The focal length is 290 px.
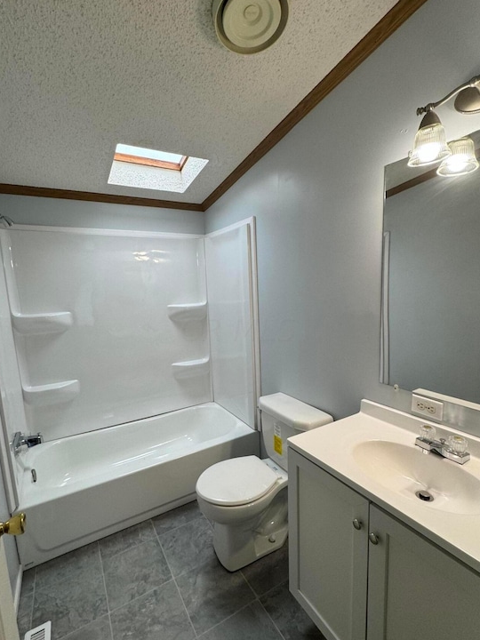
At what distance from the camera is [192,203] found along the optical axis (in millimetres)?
2767

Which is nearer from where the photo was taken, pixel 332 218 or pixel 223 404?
pixel 332 218

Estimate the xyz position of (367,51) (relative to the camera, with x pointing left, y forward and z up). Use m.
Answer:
(-0.52, 1.22, 1.09)

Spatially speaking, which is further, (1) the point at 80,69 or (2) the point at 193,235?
(2) the point at 193,235

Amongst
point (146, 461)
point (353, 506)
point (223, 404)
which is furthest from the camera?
point (223, 404)

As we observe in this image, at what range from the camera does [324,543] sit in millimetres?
1053

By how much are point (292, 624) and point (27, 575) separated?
1.48 metres

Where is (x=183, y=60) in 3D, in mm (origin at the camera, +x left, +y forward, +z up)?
(226, 1188, 1035)

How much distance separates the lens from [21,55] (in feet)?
3.60

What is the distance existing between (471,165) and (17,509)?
2.64 meters

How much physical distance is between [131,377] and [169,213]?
1551 millimetres

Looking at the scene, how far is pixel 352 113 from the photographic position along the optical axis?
52.9 inches

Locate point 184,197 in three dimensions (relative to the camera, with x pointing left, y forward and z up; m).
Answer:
(0.50, 2.62, 1.09)

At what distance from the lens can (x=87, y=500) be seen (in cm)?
173

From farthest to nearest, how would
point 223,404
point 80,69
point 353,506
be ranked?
point 223,404 → point 80,69 → point 353,506

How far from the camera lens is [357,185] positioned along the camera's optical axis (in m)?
1.36

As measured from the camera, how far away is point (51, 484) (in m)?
2.01

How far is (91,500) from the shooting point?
174cm

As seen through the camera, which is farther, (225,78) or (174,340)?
(174,340)

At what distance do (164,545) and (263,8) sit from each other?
2576mm

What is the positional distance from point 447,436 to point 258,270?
4.74ft

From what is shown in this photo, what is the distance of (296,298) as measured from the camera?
1.77m

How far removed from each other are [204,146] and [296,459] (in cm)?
182
